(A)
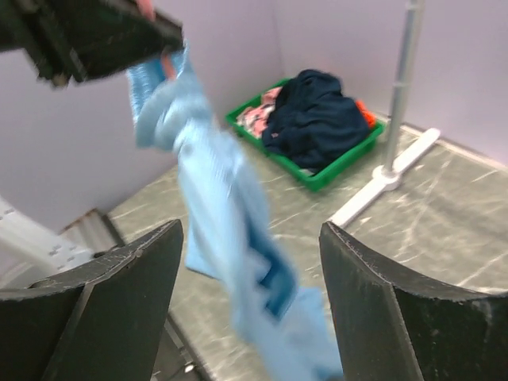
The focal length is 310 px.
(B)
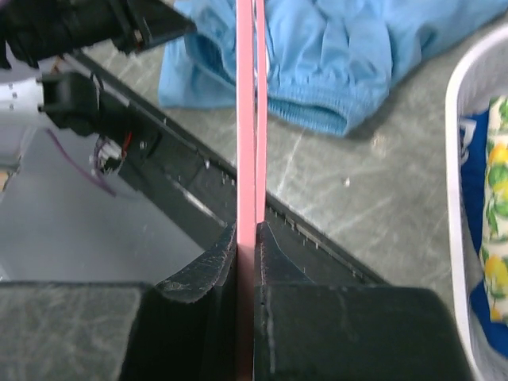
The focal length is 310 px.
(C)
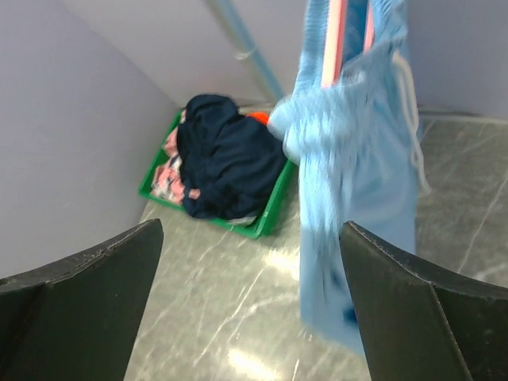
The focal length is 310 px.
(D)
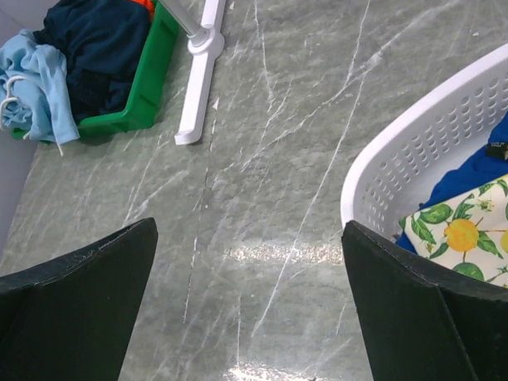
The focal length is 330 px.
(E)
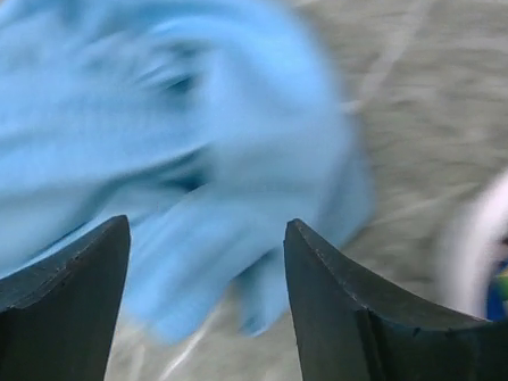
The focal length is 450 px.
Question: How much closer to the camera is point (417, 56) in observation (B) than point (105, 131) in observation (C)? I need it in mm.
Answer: 379 millimeters

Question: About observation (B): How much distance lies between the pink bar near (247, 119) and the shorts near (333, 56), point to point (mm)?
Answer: 313 millimeters

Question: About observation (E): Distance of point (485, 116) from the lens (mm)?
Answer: 275 millimeters

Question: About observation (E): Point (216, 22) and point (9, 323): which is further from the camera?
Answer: point (216, 22)

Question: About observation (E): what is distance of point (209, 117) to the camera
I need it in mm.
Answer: 228 millimeters

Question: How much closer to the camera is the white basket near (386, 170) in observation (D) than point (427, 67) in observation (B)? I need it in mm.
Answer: 102 millimeters

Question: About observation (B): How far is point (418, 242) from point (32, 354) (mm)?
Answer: 398 millimeters

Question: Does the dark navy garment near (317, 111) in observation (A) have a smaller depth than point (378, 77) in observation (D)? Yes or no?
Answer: no

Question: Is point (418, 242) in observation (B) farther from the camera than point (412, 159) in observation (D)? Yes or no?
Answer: yes

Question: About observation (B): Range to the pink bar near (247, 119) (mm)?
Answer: 122 millimeters

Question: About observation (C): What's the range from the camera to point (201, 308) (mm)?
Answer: 649 millimeters

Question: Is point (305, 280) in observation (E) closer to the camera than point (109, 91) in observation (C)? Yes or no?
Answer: yes

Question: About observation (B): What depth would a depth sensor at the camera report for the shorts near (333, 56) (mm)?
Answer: 386 millimeters

